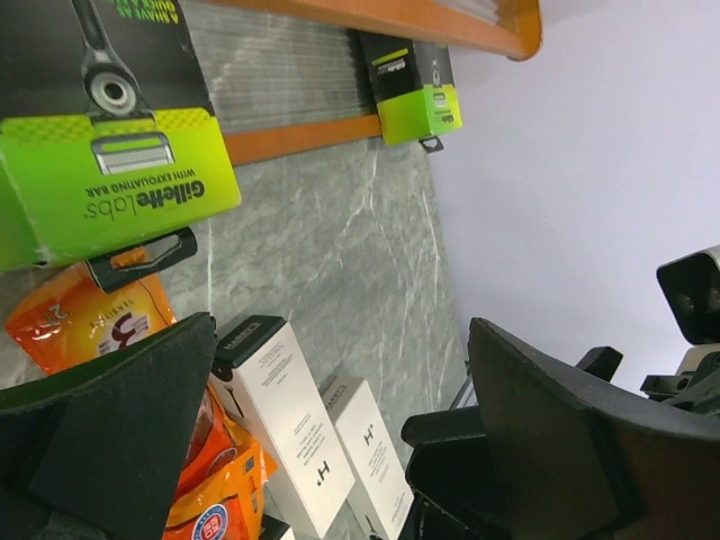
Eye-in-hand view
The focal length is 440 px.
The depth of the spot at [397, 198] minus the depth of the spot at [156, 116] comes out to 346mm.
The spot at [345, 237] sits 440mm from the camera.
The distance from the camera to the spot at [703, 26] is 463mm.
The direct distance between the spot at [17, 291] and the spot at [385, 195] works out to 374mm.
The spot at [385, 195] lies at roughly 512mm from the camera.
